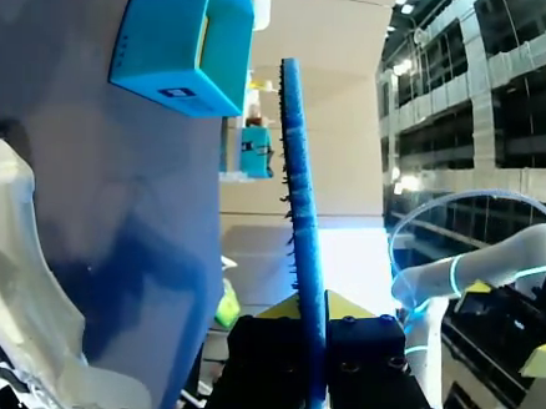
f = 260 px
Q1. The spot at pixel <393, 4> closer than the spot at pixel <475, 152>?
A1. Yes.

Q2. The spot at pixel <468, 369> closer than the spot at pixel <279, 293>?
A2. No.

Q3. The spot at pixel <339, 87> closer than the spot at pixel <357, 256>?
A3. No.

